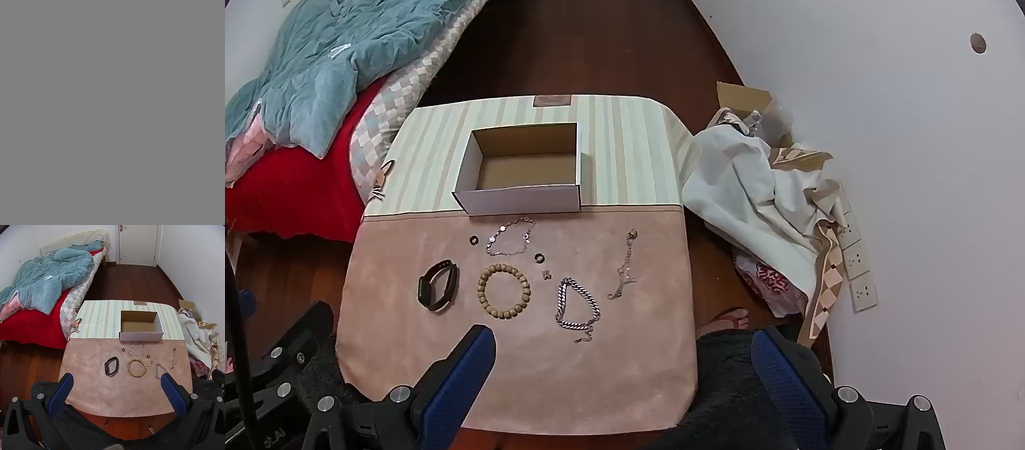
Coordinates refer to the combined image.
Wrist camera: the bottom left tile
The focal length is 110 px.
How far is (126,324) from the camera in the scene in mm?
507

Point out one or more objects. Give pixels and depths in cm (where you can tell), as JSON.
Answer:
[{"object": "bed", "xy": [34, 308], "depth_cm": 52.6}, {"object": "pink cloth", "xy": [98, 389], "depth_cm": 36.0}, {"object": "black wristband", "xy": [111, 368], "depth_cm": 40.3}, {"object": "thin chain", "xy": [173, 359]}, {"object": "silver chain bracelet", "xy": [157, 371]}, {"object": "door", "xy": [138, 244]}]

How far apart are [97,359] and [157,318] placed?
322 millimetres

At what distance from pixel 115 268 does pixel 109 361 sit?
84.89 inches

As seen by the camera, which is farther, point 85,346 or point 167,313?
point 167,313

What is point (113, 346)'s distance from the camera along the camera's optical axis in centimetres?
45.5

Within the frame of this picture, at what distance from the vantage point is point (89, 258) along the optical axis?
90.6 centimetres

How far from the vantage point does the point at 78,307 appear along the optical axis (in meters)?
0.653

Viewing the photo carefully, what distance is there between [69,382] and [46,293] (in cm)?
61.2

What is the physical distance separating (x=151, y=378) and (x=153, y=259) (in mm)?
2586

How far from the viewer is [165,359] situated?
40.6 cm

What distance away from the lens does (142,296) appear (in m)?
1.323

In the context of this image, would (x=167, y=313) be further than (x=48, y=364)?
No

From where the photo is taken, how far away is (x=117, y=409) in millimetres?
317

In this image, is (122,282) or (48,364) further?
(122,282)

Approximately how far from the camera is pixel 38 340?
2.274 ft

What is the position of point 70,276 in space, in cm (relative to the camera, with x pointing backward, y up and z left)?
(-60.5, 42.0, 29.0)

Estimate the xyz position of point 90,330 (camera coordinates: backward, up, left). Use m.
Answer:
(-0.506, 0.034, 0.104)
